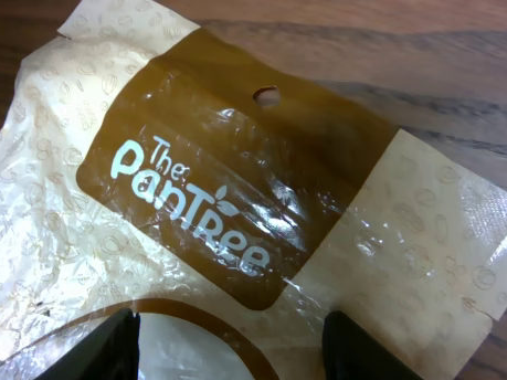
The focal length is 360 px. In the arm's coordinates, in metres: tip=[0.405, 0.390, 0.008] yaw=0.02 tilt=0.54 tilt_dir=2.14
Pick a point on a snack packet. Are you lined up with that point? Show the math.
Snack packet: pixel (226, 211)
Where the gripper would land: (242, 325)
Offset right in the picture ≈ -0.003 m
Offset up in the picture ≈ 0.031 m
Picture right, in the arm's axes = (cos(yaw), sin(yaw)) = (cos(0.02), sin(0.02)) = (1.000, 0.020)
Picture up, in the arm's axes = (-sin(yaw), cos(yaw)) = (-0.020, 1.000)
Move = offset right × picture right + offset up × picture up = -0.003 × (1.000, 0.020) + 0.031 × (-0.020, 1.000) = (-0.004, 0.031) m
Target = tip + move = (0.405, 0.390) + (-0.004, 0.031) = (0.401, 0.421) m
Length of the move = √((-0.004)² + 0.031²) = 0.031 m
Lined up (within 0.02 m)? 0.031 ≥ 0.02, so no
